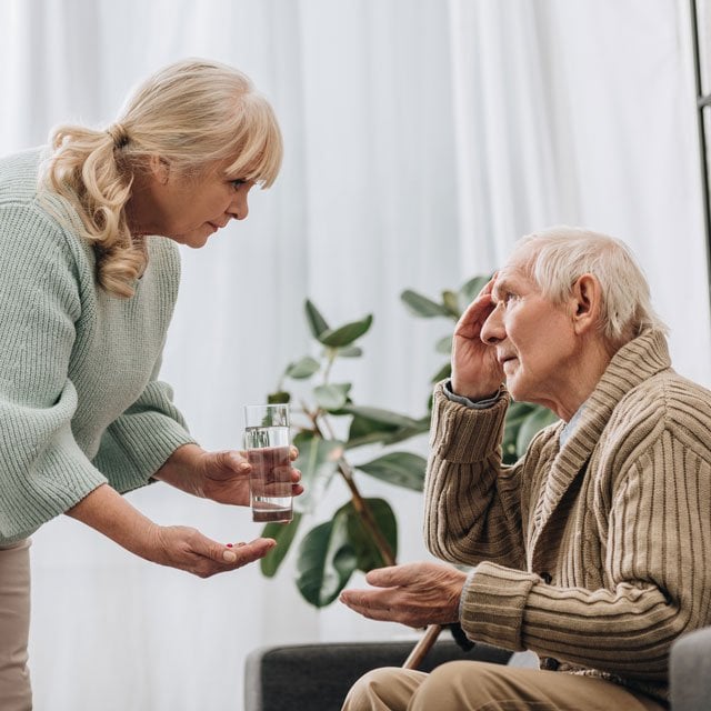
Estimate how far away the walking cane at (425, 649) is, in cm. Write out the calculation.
Edges: (438, 625), (408, 669)
Physical span ≈ 7.8 cm
Apparent span = √((438 − 408)² + (669 − 625)²) = 53 px
Focal length ≈ 1750 px
Distance from the camera = focal length × physical span ÷ apparent span = 1750 × 7.8 ÷ 53 = 257.5 cm
